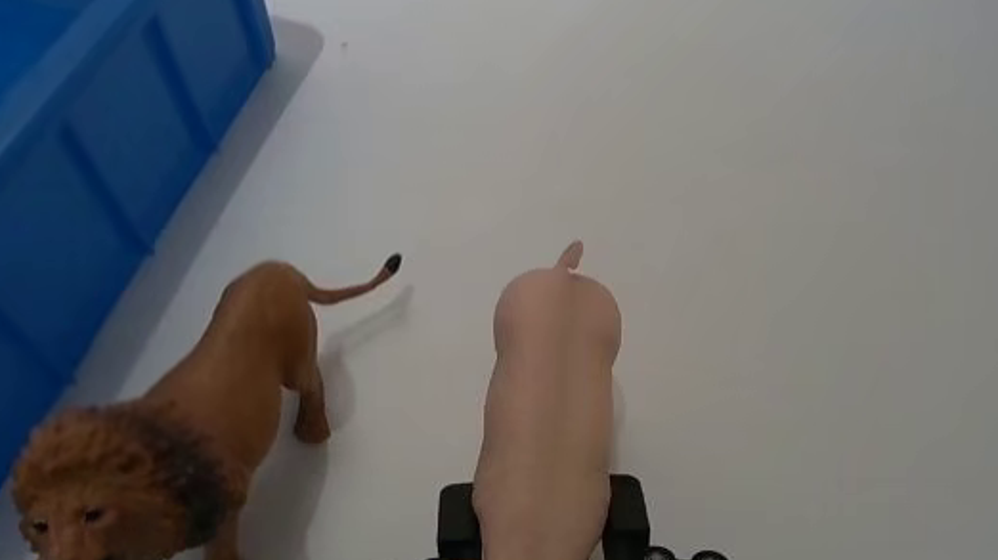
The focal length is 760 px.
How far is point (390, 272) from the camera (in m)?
0.216
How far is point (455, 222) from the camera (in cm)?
24.8
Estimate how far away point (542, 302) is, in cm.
16.9
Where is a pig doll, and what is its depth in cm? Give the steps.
Location: (551, 373)
Endpoints: (481, 448), (613, 454)
Span in pixels = √((613 − 481)² + (454 − 448)²) = 132 px
True span ≈ 2.9 cm
Depth = focal length × true span / span in pixels = 760 × 2.9 / 132 = 16.7 cm
